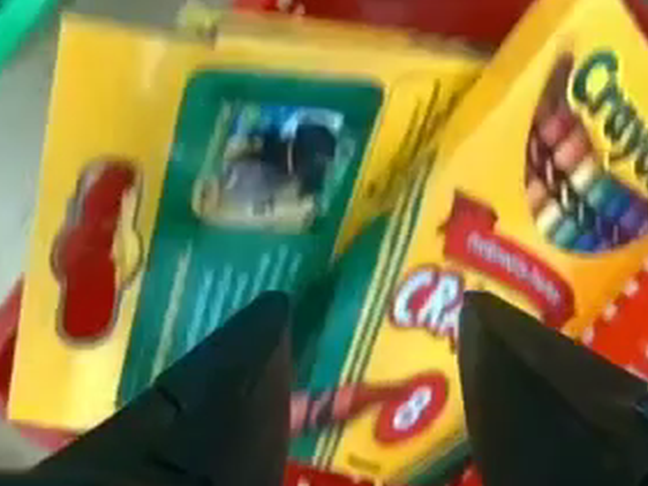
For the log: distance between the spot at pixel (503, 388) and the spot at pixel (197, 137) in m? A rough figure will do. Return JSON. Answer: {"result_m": 0.05}
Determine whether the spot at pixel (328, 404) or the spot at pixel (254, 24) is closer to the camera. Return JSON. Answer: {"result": "spot at pixel (254, 24)"}
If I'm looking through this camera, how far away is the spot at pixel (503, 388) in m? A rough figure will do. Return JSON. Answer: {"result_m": 0.09}
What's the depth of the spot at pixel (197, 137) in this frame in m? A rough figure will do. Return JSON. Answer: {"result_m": 0.10}
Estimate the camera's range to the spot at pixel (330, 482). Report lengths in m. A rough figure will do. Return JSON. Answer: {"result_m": 0.16}
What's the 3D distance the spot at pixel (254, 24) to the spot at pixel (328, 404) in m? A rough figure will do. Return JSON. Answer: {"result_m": 0.07}
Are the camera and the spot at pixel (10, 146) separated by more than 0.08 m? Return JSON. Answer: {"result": true}
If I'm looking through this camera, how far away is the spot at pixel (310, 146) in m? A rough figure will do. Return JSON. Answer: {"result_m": 0.11}
